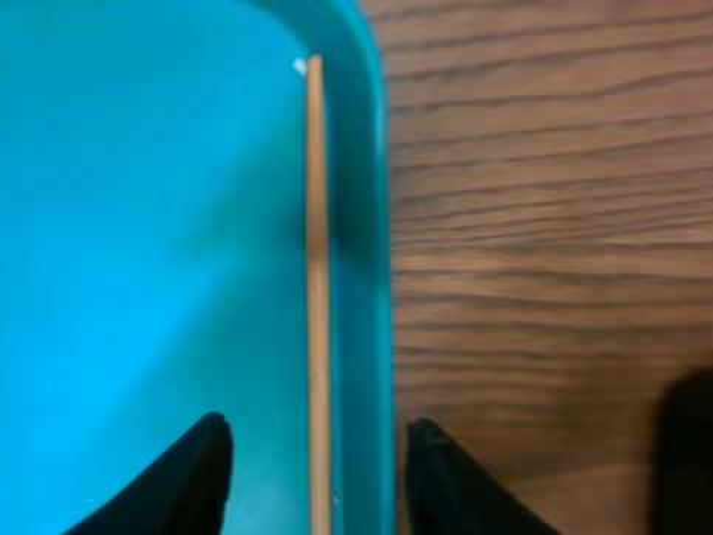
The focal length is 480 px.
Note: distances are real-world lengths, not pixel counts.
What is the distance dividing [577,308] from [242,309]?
0.109 meters

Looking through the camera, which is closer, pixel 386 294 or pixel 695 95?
pixel 386 294

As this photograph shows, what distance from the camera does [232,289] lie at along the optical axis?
145 millimetres

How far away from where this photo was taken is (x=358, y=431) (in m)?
0.148

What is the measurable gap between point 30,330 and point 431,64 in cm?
14.6

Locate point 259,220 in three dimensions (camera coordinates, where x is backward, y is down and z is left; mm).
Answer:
(-144, -14, 29)

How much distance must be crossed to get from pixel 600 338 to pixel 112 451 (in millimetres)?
164

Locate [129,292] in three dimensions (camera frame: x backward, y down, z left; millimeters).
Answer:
(-142, 7, 69)

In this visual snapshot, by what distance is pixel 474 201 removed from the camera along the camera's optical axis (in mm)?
155

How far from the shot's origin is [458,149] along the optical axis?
0.151m

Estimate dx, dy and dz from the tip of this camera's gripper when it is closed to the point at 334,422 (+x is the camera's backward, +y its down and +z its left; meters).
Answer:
(-0.060, 0.016, -0.001)

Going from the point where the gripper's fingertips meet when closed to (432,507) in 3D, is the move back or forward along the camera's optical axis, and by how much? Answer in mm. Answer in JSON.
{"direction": "back", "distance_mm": 17}

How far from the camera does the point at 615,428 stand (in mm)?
173

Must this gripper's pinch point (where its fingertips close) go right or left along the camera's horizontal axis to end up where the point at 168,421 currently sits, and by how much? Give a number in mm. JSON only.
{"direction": "left", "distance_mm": 52}

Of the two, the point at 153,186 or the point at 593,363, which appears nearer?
the point at 153,186

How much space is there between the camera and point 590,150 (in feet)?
0.516

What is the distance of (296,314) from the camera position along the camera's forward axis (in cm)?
14.9

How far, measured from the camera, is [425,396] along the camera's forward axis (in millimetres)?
162

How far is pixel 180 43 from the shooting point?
133 millimetres

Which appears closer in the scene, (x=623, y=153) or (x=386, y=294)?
(x=386, y=294)

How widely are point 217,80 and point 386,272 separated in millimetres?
73

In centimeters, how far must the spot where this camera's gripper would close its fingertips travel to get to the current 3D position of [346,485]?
7.1

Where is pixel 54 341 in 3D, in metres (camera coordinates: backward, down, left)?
(-0.141, 0.023, 0.093)

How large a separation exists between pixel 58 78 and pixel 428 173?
0.366ft
